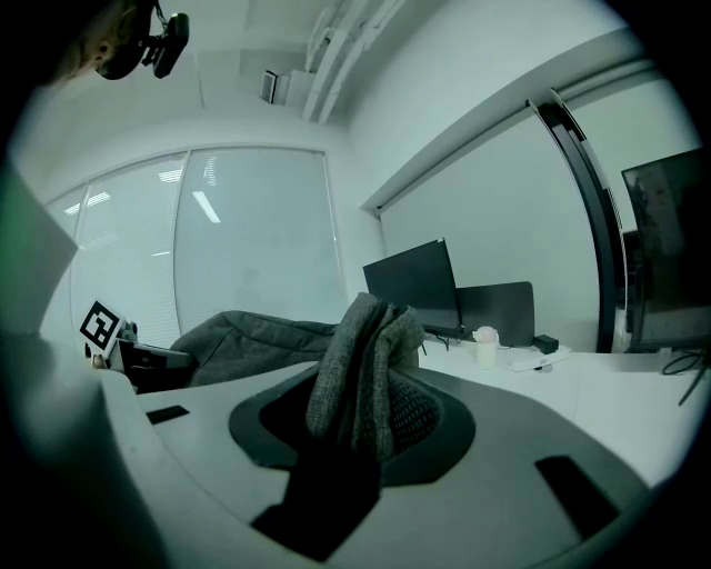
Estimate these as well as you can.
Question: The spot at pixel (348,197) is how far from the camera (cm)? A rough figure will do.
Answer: Roughly 133 centimeters

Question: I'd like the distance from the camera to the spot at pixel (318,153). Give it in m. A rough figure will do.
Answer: Roughly 1.27 meters

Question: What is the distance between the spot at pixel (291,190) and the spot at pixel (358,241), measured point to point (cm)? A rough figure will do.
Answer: Roughly 66 centimeters

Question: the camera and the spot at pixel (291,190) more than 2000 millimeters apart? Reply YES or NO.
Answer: NO

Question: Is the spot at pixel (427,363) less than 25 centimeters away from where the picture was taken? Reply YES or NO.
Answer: NO

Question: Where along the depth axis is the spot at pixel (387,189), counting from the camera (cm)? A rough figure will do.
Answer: Roughly 112 centimeters

